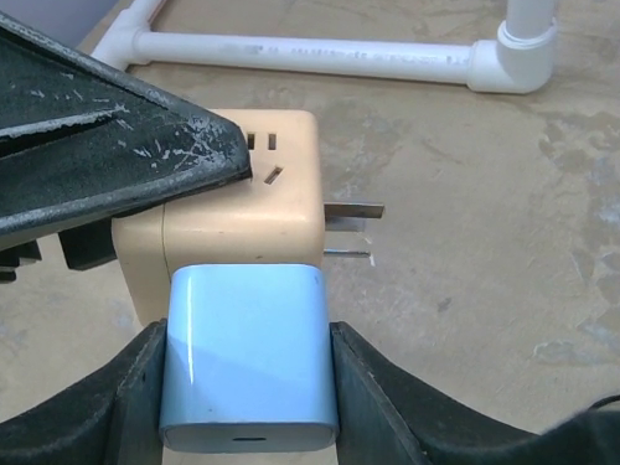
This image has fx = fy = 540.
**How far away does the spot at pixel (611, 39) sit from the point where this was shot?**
38.5 centimetres

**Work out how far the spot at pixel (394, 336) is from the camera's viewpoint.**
31.7 centimetres

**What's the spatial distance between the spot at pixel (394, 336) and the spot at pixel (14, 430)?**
26.4 centimetres

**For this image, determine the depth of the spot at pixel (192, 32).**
51.8 centimetres

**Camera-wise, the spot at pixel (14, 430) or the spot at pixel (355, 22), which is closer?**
The spot at pixel (14, 430)

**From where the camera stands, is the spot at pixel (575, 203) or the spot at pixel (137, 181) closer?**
The spot at pixel (137, 181)

